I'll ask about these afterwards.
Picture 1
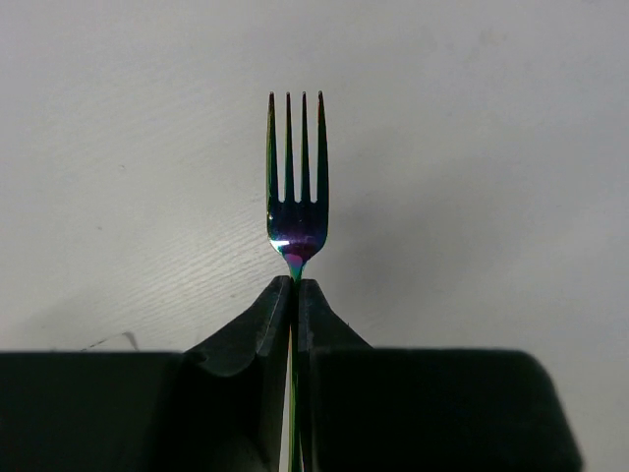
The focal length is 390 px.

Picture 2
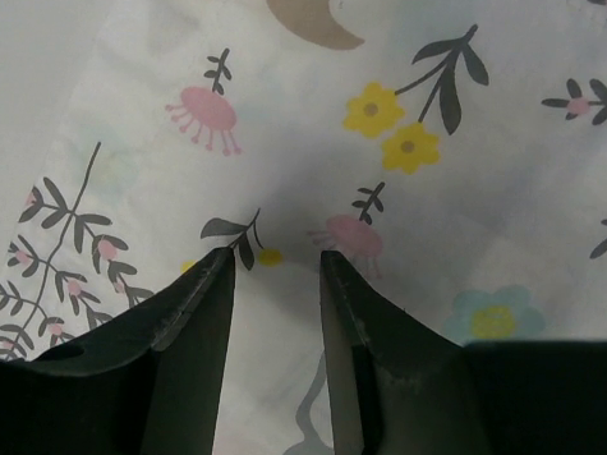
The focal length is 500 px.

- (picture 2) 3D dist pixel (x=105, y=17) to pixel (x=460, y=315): 13 cm
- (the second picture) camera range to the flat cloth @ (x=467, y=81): 13 cm
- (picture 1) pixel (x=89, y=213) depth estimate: 23 cm
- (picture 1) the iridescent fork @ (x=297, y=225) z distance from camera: 14 cm
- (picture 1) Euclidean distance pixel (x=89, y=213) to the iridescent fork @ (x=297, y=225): 15 cm
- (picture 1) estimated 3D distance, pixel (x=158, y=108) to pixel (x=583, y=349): 29 cm
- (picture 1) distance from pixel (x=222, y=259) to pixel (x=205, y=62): 12 cm
